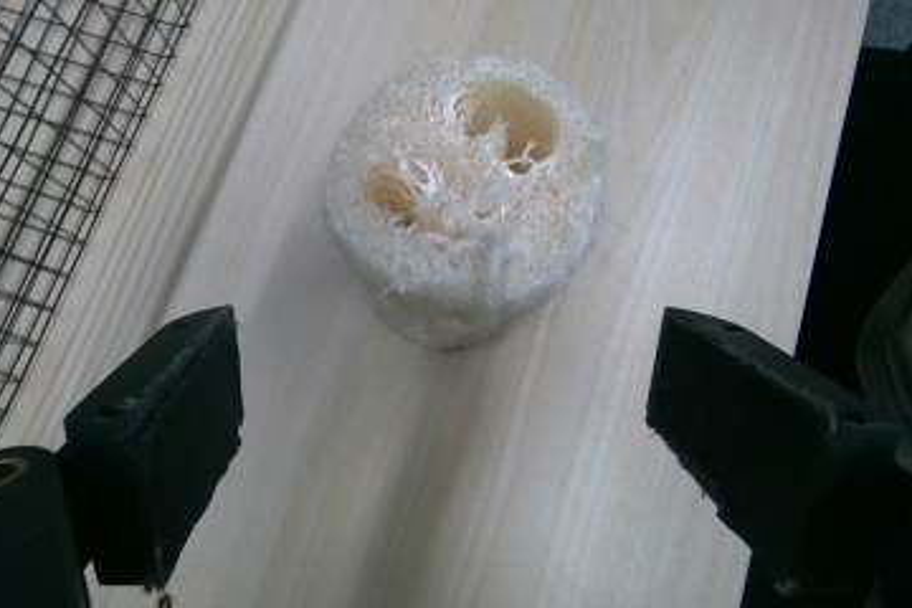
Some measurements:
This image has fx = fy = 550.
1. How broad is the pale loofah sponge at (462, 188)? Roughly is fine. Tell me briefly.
The estimated width of the pale loofah sponge at (462, 188) is 6 cm.
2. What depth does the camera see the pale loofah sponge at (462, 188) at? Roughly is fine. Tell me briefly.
Measured from the camera, the pale loofah sponge at (462, 188) is 11 cm away.
